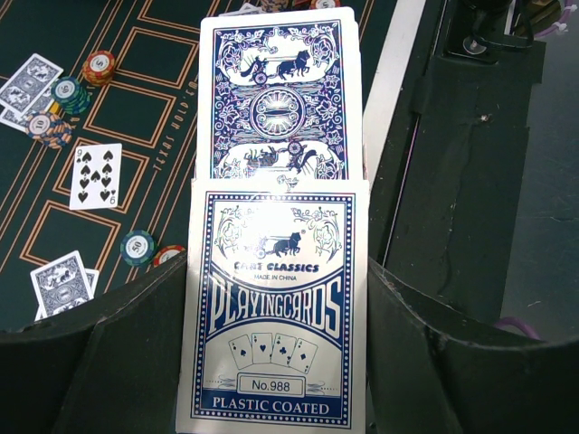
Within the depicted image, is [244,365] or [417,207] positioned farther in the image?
[417,207]

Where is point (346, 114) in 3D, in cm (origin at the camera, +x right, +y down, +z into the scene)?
(2.2, -4.1, 13.5)

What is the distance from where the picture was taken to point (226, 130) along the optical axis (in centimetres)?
13.9

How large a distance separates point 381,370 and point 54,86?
0.55 metres

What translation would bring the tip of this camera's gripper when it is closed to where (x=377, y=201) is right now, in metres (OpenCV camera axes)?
(0.114, -0.041, 0.283)

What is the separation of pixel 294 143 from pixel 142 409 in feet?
0.32

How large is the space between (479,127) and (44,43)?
2.017 feet

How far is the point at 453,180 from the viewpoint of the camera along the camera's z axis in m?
0.43

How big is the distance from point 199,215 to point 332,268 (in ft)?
0.17

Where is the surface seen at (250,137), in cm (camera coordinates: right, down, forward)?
(-1.5, -3.2, 13.7)

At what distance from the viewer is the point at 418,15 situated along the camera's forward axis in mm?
488

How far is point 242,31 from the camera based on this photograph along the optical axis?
146 millimetres

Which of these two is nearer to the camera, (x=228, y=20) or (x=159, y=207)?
(x=228, y=20)

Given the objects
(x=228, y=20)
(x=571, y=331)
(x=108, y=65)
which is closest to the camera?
(x=228, y=20)

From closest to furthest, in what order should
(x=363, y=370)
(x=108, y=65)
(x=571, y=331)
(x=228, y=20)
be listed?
(x=363, y=370), (x=228, y=20), (x=571, y=331), (x=108, y=65)

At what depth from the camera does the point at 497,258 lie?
0.40 meters

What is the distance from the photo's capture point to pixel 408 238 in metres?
0.42

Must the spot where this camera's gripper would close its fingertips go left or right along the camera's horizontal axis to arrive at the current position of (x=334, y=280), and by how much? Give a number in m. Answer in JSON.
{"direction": "right", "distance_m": 0.021}

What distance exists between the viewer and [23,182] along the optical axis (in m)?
0.46

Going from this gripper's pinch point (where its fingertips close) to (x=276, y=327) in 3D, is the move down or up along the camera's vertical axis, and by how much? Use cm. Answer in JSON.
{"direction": "down", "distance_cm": 1.9}

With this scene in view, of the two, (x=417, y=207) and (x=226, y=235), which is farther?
(x=417, y=207)

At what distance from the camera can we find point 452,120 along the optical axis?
0.45 metres

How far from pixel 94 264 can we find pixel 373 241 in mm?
337

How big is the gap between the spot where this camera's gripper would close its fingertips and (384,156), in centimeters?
33.6

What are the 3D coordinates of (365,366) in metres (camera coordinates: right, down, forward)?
(0.026, 0.048, 0.118)

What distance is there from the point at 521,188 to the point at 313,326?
0.41 meters

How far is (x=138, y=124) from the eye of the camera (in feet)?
1.55
